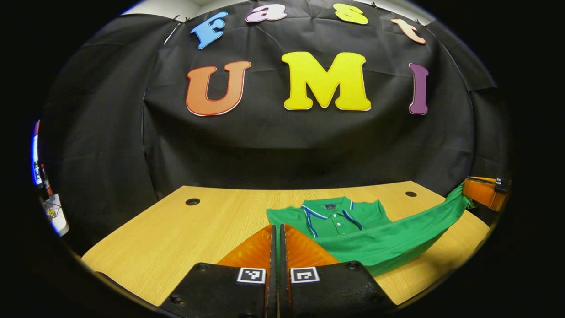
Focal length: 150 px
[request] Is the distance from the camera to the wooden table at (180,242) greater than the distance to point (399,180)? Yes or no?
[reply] no
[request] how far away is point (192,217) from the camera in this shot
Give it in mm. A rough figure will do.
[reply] 333 millimetres
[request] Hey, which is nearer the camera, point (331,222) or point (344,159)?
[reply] point (331,222)
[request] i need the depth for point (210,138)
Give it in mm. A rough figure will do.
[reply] 558 millimetres
